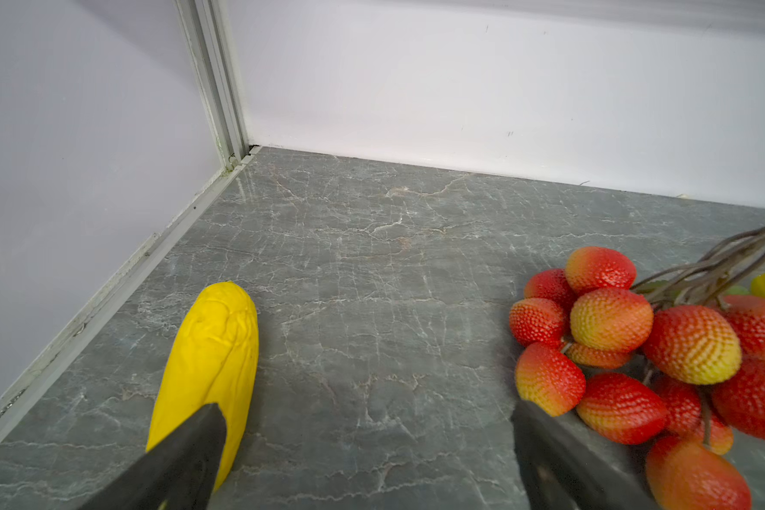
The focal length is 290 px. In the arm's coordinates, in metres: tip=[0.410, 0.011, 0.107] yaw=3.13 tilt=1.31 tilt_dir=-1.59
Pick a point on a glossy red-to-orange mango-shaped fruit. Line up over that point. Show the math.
Glossy red-to-orange mango-shaped fruit: pixel (611, 315)
Going straight down, the gripper lands at: (351, 497)
Error right in the picture ≈ 0.149 m
Error up in the picture ≈ 0.067 m
Picture right, in the arm's axes = (cos(yaw), sin(yaw)) = (cos(3.13), sin(3.13)) = (-1.000, 0.012)
Picture up, in the arm's axes = (-sin(yaw), cos(yaw)) = (-0.012, -1.000)
Move = error right × picture right + error up × picture up = 0.149 × (-1.000, 0.012) + 0.067 × (-0.012, -1.000) = (-0.150, -0.065) m
Target = tip + move = (0.410, 0.011) + (-0.150, -0.065) = (0.260, -0.054) m
Distance to move = √((-0.150)² + (-0.065)²) = 0.163 m
Lined up before moving (within 0.02 m)? 0.163 ≥ 0.02, so no
